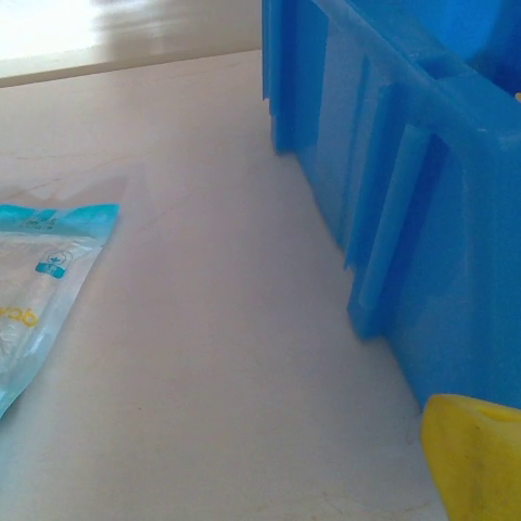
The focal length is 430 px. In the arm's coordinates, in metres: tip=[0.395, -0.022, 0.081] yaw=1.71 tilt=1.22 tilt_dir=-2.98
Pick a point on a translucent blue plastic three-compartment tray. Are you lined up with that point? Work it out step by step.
Translucent blue plastic three-compartment tray: at (418, 149)
Where the gripper would land if it went straight down: (223, 504)
Gap right in the picture ≈ 0.058 m
Gap up in the picture ≈ 0.056 m
Picture right, in the arm's axes = (cos(yaw), sin(yaw)) = (cos(1.71), sin(1.71)) = (-0.139, 0.990)
Picture up, in the arm's axes = (-sin(yaw), cos(yaw)) = (-0.990, -0.139)
Move = gap right × picture right + gap up × picture up = 0.058 × (-0.139, 0.990) + 0.056 × (-0.990, -0.139) = (-0.064, 0.050) m
New position = tip + move = (0.395, -0.022) + (-0.064, 0.050) = (0.331, 0.028) m
Length of the move = √((-0.064)² + 0.050²) = 0.081 m
Lined up (within 0.02 m)? 0.081 ≥ 0.02, so no
